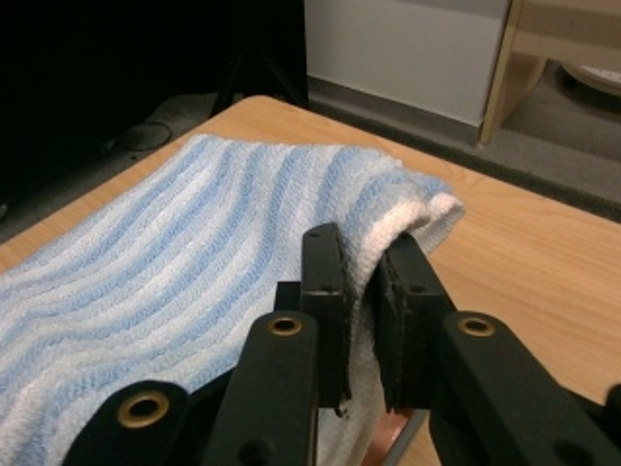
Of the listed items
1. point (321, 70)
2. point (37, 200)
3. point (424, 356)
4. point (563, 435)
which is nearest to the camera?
point (563, 435)

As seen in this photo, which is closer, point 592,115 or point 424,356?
point 424,356

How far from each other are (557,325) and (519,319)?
2.5 cm

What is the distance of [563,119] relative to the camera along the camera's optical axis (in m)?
1.442

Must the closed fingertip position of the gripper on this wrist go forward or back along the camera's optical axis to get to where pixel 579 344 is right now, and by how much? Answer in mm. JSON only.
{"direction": "forward", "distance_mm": 162}

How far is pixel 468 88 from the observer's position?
129.5cm

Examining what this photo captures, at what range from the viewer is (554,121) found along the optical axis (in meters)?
1.434

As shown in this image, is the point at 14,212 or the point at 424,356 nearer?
the point at 424,356

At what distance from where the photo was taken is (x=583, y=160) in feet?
4.208

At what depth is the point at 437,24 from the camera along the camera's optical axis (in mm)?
1225

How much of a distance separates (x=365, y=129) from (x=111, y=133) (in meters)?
0.848

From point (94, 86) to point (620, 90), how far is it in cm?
172.2

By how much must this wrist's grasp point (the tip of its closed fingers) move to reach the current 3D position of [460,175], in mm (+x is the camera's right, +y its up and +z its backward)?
(135, 62, -292)

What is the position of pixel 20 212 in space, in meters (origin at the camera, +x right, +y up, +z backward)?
(-0.919, 0.065, -1.344)

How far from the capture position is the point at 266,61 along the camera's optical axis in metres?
1.326

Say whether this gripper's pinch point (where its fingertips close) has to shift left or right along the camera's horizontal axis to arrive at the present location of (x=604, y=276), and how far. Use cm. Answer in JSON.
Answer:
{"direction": "right", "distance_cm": 21.0}

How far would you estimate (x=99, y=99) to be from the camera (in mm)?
1305

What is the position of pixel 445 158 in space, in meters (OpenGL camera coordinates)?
(0.433, 0.239, -1.342)

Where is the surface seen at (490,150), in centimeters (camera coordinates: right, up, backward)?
(58.1, 26.7, -135.1)

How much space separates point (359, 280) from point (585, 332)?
262mm

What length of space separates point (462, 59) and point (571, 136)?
0.469 metres

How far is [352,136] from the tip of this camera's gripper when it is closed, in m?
0.370

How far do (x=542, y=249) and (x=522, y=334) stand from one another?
86 millimetres

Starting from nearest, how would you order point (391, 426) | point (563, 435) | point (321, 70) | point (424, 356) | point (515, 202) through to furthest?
point (563, 435) → point (424, 356) → point (391, 426) → point (515, 202) → point (321, 70)

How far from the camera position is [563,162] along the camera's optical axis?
128.1 cm

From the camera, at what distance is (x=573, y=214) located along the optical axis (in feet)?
1.169
